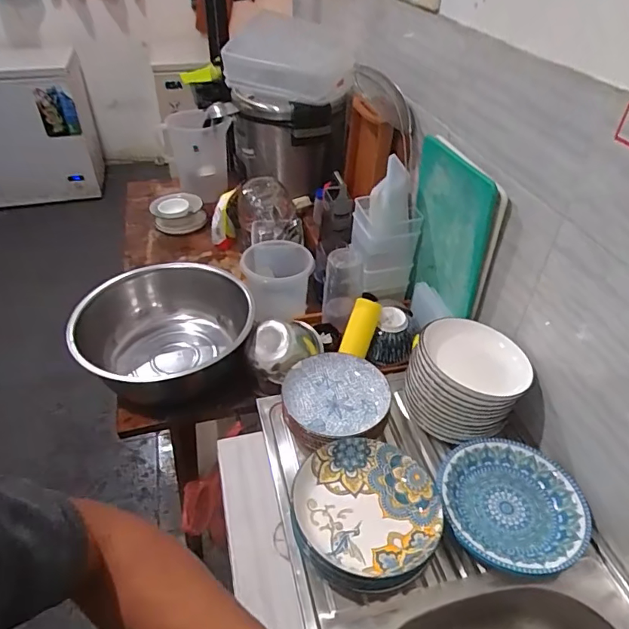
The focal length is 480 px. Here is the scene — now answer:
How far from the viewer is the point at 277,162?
1.56 metres

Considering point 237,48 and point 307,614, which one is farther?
point 237,48

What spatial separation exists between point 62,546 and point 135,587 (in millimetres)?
78

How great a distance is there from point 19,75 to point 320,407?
2410mm

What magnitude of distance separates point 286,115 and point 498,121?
0.67 metres

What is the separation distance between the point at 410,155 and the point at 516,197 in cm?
38.1

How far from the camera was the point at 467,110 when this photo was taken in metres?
0.99

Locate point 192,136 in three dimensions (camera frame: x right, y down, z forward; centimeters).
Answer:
(-38.0, -55.5, 151.5)

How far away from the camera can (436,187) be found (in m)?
1.03

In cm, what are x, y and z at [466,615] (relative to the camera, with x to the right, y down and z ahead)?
(23.4, 46.5, 74.1)

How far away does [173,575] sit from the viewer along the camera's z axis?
0.41 meters

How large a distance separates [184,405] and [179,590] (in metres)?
0.62

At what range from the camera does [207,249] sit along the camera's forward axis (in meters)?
1.44

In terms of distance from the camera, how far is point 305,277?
114.8 cm

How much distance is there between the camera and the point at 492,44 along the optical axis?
0.83 meters

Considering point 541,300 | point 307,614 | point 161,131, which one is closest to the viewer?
point 307,614

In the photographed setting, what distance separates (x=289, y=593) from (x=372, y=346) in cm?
53.0

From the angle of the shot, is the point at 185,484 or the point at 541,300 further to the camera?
the point at 185,484

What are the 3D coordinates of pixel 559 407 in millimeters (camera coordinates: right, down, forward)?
(426, 162, 844)

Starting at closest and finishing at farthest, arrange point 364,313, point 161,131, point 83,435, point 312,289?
point 364,313, point 312,289, point 161,131, point 83,435

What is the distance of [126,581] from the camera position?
0.40 metres

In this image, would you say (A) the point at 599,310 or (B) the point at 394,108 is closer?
(A) the point at 599,310

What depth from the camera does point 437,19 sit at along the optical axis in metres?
1.06
